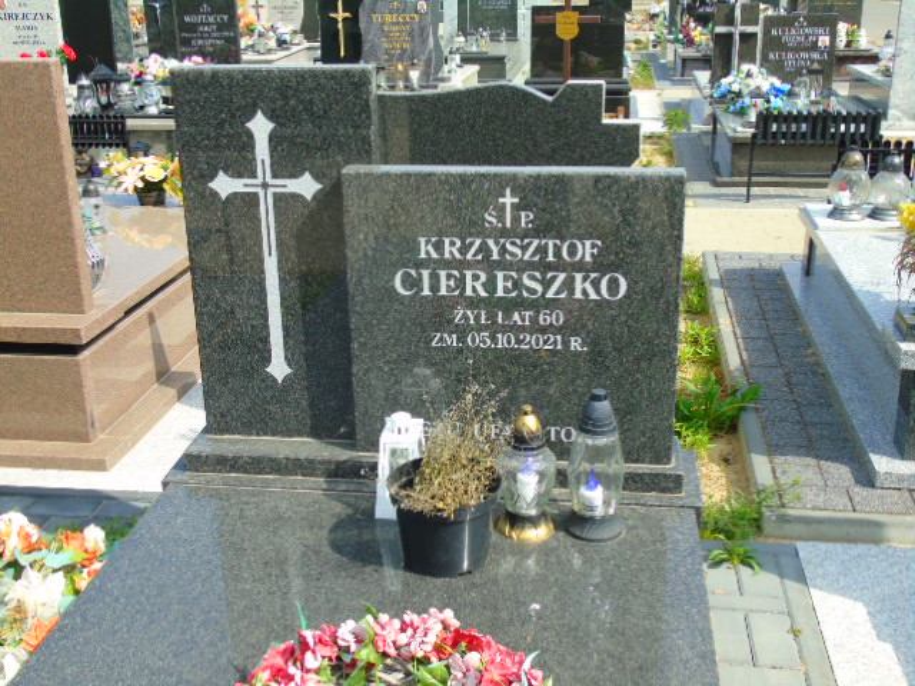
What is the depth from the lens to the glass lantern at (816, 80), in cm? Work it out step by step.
Opposite edges: (815, 65), (815, 99)
Physical size across the view ≈ 25.3 cm
Size in the image = 99 − 65 = 34 px
Focal length ≈ 1060 px
Distance from the camera = focal length × physical size / size in the image = 1060 × 25.3 / 34 = 788.8 cm
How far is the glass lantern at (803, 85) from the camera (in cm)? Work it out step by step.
Opposite edges: (802, 68), (805, 103)
Physical size across the view ≈ 27.2 cm
Size in the image = √((805 − 802)² + (103 − 68)²) = 35 px
Distance from the camera = focal length × physical size / size in the image = 1060 × 27.2 / 35 = 823.8 cm
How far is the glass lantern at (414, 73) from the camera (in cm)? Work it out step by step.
Opposite edges: (415, 60), (413, 90)
Physical size across the view ≈ 25.0 cm
Size in the image = √((415 − 413)² + (90 − 60)²) = 30 px
Distance from the camera = focal length × physical size / size in the image = 1060 × 25.0 / 30 = 883.3 cm
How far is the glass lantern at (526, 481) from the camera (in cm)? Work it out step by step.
Opposite edges: (526, 404), (526, 542)
Physical size across the view ≈ 27.4 cm
Size in the image = 542 − 404 = 138 px
Distance from the camera = focal length × physical size / size in the image = 1060 × 27.4 / 138 = 210.5 cm
